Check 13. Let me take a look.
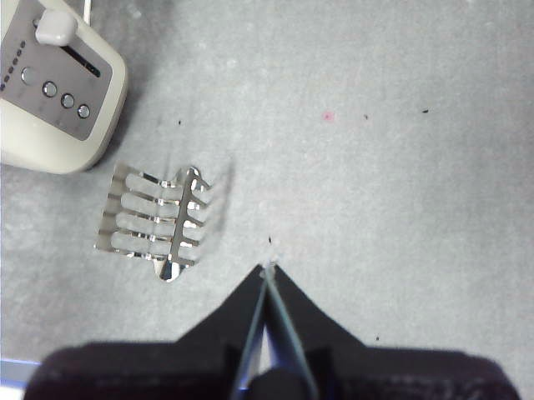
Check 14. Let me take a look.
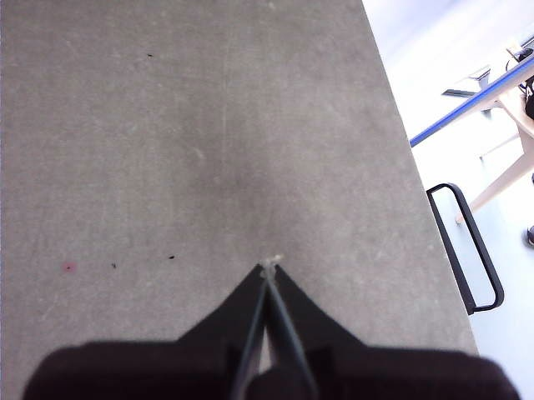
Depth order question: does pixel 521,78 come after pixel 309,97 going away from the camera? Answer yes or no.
yes
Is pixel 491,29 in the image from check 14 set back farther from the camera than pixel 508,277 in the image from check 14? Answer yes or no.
no
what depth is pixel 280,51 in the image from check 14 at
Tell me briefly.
0.543 meters from the camera.
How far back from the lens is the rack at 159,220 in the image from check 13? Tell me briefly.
Roughly 0.376 meters from the viewpoint.
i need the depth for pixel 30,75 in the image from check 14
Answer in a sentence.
I'd estimate 0.380 meters.
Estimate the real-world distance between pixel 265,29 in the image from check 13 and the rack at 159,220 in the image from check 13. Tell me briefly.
roughly 0.233 meters
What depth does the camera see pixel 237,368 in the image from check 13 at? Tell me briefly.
Looks like 0.071 meters.
